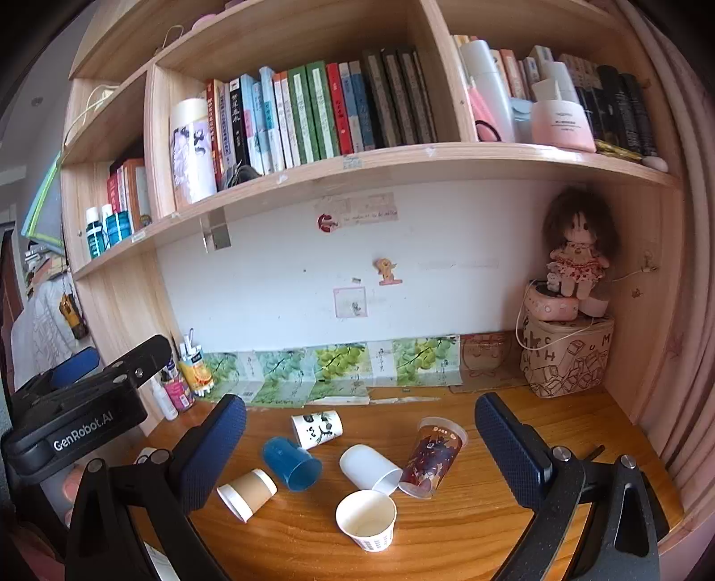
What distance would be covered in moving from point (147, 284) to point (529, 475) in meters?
0.84

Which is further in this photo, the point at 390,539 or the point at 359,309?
the point at 359,309

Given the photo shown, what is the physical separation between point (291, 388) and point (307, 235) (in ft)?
1.25

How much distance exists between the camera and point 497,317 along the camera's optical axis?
0.57m

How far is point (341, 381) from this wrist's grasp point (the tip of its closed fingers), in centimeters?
56.3

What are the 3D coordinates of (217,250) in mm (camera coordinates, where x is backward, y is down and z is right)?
(-596, -161, -353)

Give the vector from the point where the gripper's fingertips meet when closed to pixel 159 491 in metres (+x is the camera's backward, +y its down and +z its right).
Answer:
(0.081, 0.012, -0.057)

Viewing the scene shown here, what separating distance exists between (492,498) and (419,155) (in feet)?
1.48

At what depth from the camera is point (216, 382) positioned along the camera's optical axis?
742 mm

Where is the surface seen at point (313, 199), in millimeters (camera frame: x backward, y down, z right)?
(-524, -238, -100)

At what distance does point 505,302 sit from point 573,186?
314 millimetres

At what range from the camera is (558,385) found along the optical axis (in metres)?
0.45

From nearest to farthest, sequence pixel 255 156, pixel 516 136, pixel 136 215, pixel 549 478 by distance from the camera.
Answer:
1. pixel 549 478
2. pixel 516 136
3. pixel 255 156
4. pixel 136 215

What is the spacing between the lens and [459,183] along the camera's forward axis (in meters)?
0.47

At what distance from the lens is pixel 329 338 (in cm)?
64.5

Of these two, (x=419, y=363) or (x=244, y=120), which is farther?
(x=419, y=363)

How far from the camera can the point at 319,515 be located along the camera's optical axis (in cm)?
33.7

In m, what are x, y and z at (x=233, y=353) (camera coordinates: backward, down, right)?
(-0.706, 0.105, -0.358)

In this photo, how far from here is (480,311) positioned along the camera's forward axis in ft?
1.86

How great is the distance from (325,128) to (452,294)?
1.335ft

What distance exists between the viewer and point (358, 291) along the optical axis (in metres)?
0.59

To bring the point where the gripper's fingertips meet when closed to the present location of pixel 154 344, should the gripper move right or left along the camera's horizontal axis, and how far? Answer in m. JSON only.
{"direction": "left", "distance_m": 0.117}

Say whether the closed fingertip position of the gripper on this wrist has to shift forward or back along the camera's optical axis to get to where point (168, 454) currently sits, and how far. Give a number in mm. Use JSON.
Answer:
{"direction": "back", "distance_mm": 64}

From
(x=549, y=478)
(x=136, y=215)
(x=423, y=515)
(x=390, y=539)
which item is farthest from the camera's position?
(x=136, y=215)

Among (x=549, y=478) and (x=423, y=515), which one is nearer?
(x=549, y=478)

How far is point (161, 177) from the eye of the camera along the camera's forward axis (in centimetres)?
27.0

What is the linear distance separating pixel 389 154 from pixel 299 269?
406 mm
